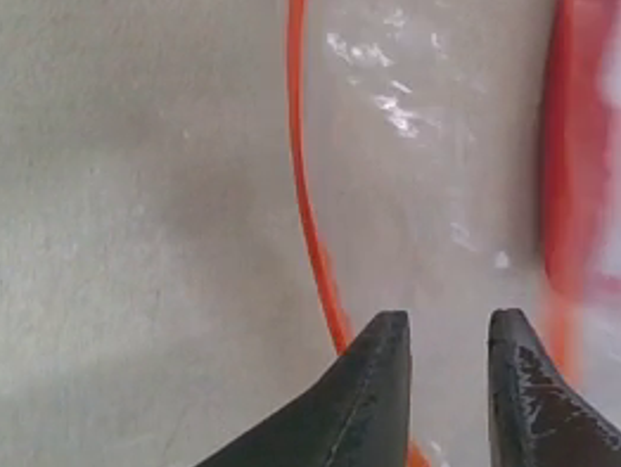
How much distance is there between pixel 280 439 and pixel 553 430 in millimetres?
27

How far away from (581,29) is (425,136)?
1.86 inches

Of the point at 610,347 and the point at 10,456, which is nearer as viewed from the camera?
the point at 10,456

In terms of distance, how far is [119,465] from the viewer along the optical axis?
21.4cm

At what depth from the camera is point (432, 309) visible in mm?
241

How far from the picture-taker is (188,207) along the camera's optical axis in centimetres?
20.2

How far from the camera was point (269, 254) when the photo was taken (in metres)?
0.21

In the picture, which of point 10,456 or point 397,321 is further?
point 10,456

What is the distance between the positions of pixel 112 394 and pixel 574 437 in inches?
5.32

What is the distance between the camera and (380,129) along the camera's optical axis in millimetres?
218

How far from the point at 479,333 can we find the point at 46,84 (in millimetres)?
130

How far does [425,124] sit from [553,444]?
0.14 m

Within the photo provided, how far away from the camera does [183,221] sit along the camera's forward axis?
0.665 feet

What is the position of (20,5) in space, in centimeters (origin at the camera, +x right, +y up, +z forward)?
(-5.1, 4.1, 17.6)

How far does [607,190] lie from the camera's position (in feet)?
0.70

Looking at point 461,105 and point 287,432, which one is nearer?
point 287,432

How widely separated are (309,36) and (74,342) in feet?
0.26

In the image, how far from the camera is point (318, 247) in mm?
219

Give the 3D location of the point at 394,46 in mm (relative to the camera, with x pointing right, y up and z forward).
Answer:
(19, 43, 213)

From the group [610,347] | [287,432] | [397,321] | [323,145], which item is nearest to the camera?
[287,432]

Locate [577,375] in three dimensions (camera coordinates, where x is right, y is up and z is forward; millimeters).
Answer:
(81, -44, 276)

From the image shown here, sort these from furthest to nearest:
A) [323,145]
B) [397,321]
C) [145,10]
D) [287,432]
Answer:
[323,145], [145,10], [397,321], [287,432]

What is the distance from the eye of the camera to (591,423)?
0.09m
